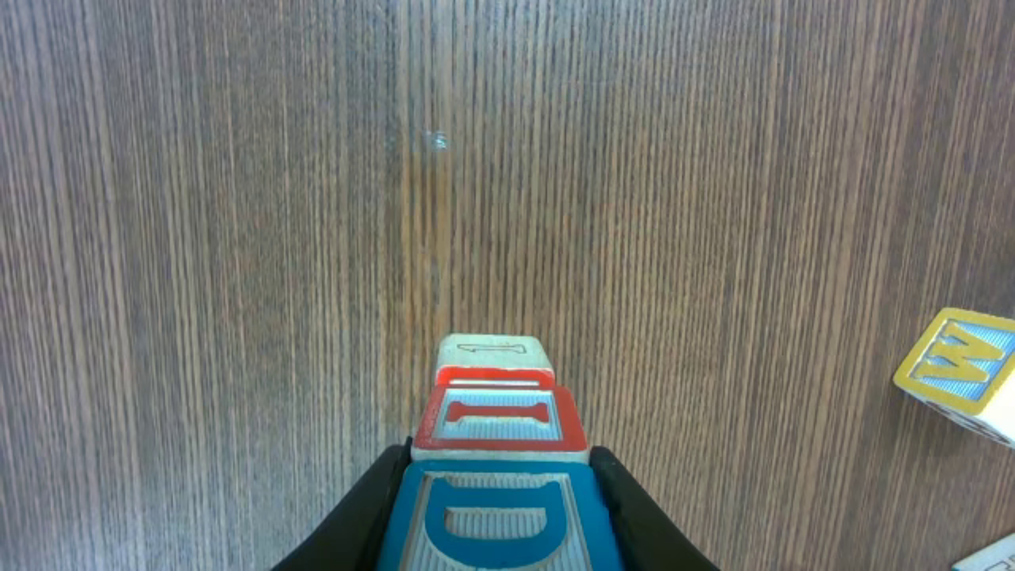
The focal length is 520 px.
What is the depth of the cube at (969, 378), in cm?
15.1
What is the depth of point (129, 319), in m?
0.148
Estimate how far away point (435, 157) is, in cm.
14.6
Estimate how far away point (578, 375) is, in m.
0.161
